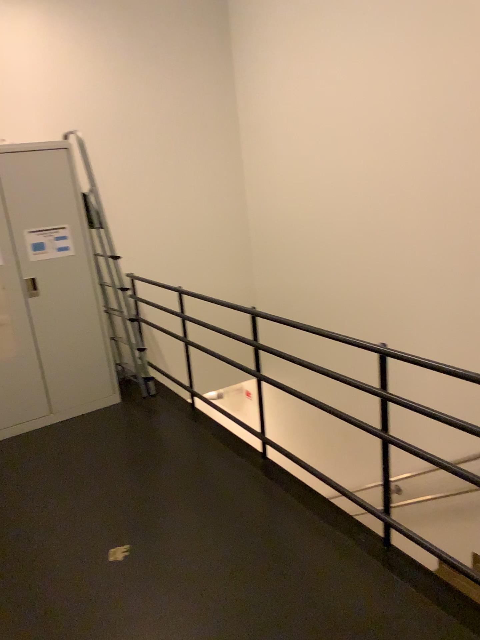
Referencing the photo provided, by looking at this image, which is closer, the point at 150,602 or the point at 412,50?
the point at 150,602

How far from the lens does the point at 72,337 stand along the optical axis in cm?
379

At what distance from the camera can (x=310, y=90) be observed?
385 centimetres

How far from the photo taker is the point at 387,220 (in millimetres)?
3469

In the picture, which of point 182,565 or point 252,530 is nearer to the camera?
point 182,565

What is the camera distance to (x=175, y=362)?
14.3 ft

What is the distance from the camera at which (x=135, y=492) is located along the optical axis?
110 inches

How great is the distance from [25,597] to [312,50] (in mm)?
3692

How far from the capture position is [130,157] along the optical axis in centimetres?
432

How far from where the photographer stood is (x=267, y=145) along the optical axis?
4.44 meters

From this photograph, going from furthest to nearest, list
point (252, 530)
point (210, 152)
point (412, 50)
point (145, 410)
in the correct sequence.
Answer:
point (210, 152), point (145, 410), point (412, 50), point (252, 530)

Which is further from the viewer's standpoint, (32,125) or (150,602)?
(32,125)

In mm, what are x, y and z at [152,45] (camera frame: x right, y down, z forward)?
(-694, -2153, 4258)

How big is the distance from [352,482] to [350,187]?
7.22 ft

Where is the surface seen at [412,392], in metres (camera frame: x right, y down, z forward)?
(1.14, 0.52, 3.48)

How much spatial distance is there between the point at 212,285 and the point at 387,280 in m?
1.86

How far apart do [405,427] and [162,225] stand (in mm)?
2549

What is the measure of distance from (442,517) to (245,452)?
1559mm

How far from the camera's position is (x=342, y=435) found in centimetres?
443

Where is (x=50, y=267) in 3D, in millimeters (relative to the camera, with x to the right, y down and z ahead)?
(-1297, -312, 3639)

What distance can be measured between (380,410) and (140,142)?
320 centimetres

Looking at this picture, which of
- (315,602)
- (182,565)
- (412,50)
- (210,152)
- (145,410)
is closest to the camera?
(315,602)

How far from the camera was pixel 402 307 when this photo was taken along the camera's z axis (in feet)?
11.5
